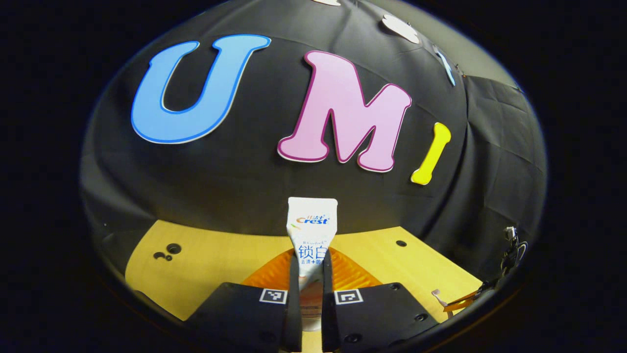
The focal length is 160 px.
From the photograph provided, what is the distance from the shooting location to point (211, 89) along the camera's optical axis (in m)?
0.204

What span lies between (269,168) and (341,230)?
36.6 centimetres

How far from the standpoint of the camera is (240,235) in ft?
1.422

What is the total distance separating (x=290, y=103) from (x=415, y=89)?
0.432 metres

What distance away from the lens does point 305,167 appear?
1.175 feet

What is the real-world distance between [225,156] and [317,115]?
0.215 meters

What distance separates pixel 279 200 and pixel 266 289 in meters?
0.323

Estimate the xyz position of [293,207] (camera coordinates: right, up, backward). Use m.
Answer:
(-0.018, -0.028, -0.143)

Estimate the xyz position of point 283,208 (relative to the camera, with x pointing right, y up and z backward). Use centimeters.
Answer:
(-7.5, -8.5, -40.0)

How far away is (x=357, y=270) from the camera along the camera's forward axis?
94mm

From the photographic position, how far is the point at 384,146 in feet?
1.310

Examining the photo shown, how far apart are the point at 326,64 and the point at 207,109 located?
26.9cm

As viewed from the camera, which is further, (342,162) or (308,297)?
(342,162)

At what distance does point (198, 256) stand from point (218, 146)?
32.8 centimetres

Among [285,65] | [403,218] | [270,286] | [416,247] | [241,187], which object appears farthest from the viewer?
[403,218]

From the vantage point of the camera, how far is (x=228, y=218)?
0.371 meters

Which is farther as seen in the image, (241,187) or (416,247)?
(416,247)

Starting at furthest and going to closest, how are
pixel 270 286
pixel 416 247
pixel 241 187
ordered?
pixel 416 247
pixel 241 187
pixel 270 286

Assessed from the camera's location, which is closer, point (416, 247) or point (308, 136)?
point (308, 136)

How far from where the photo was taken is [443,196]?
2.247ft

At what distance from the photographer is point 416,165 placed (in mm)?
489

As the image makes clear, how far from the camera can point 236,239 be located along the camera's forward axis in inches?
16.21

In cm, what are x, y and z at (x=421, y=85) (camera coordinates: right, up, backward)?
(38.3, 37.9, -35.0)
